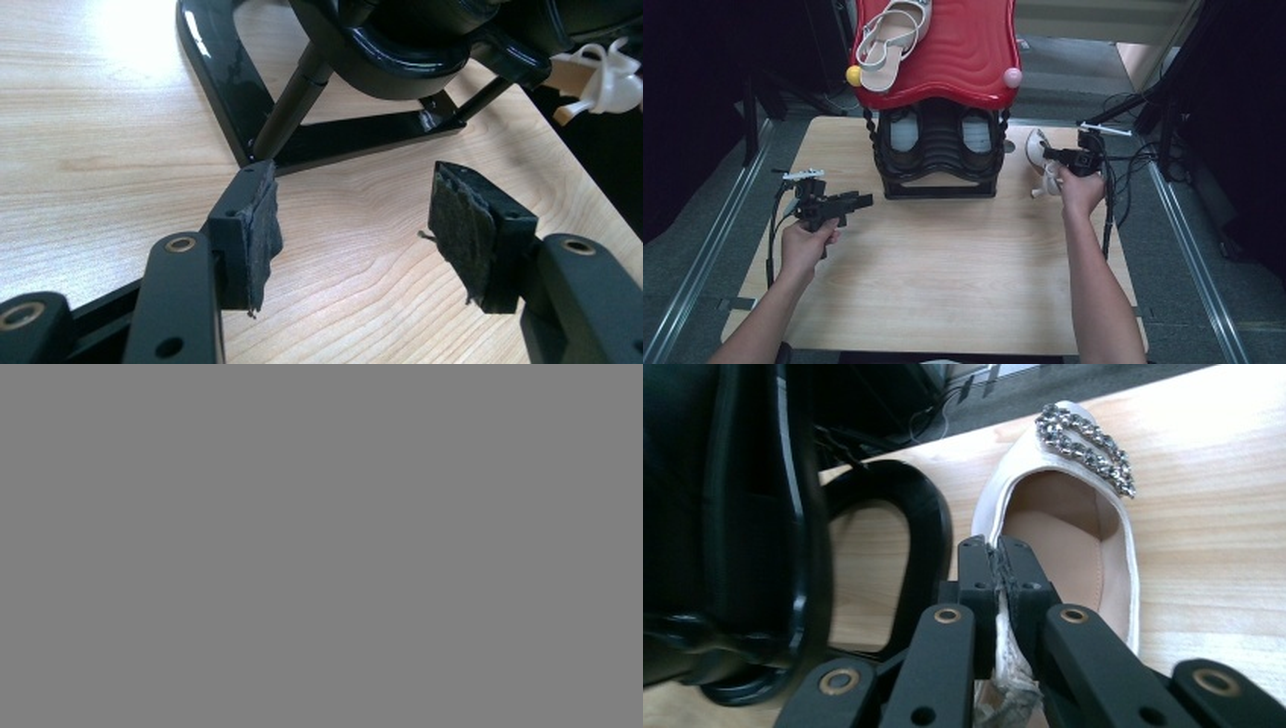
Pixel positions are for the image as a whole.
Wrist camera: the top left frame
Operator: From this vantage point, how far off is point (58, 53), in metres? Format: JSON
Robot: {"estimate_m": 0.176}
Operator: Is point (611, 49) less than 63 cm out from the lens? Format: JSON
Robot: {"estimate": true}
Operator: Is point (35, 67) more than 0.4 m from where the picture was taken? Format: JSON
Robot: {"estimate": false}
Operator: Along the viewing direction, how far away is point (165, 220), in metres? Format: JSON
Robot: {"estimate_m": 0.160}
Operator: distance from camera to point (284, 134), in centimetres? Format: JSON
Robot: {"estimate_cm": 17.3}
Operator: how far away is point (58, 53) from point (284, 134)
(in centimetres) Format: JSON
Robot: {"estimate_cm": 13.0}
